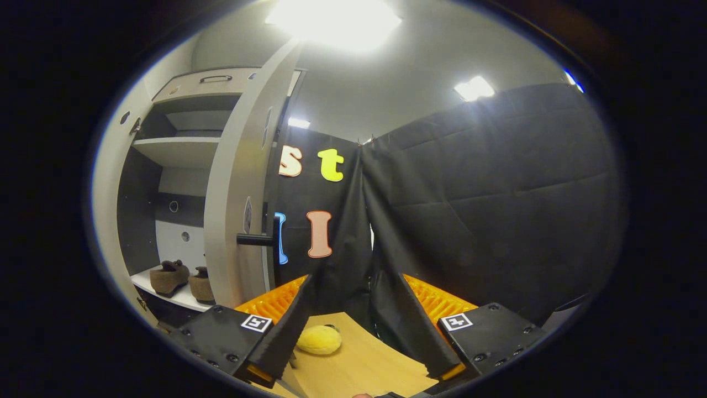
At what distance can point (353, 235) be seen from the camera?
3.416 ft

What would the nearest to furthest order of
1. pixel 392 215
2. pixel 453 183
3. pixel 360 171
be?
pixel 453 183
pixel 392 215
pixel 360 171

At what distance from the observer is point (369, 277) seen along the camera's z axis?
101.0cm

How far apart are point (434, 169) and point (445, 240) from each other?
0.36 meters

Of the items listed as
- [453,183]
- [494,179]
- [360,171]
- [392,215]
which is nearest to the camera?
[494,179]

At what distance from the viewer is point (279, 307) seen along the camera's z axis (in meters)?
0.09

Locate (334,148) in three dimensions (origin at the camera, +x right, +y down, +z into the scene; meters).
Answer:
(-0.129, -0.418, 1.132)

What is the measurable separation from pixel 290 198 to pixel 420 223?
0.66 meters

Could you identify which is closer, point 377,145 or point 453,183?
point 453,183

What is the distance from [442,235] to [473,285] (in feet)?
0.96

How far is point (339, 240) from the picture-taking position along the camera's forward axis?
1.01 metres

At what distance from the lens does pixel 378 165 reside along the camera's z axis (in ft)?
3.48

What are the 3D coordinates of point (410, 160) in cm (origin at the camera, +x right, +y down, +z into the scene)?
(29.6, -25.5, 86.4)

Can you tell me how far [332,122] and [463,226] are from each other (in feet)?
3.81

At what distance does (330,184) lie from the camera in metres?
1.04

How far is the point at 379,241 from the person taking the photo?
99.8 cm

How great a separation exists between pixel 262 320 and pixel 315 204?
0.91 m

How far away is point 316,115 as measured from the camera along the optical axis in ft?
3.77

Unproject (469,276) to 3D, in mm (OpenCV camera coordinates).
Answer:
(474, 340, 545)

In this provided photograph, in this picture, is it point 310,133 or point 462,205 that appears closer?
point 462,205

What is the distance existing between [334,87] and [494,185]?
1.36 meters

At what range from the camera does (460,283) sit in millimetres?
572
